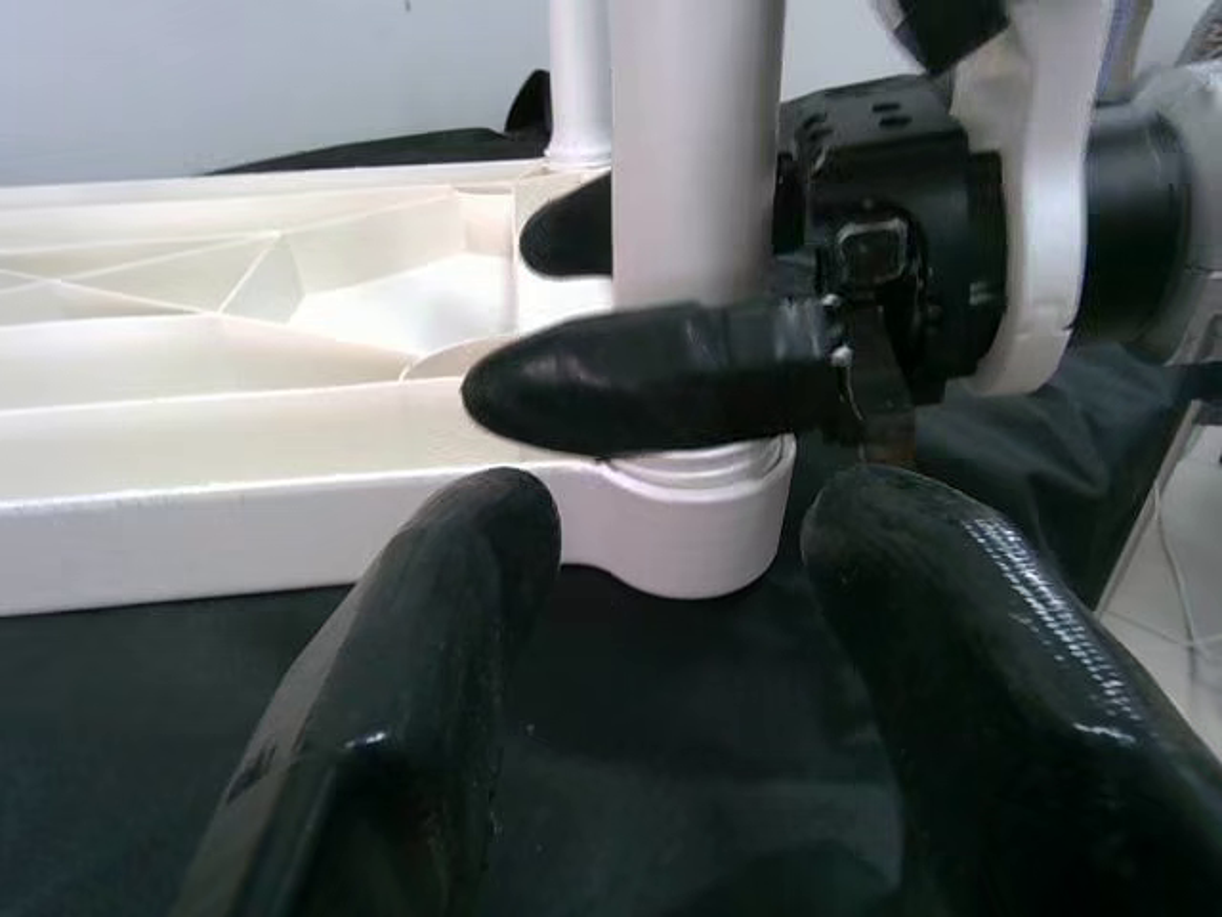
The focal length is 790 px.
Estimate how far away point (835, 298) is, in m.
0.137
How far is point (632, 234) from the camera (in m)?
0.143
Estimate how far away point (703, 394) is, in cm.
12.7
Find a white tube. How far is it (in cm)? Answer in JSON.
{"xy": [697, 62], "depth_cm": 12.4}
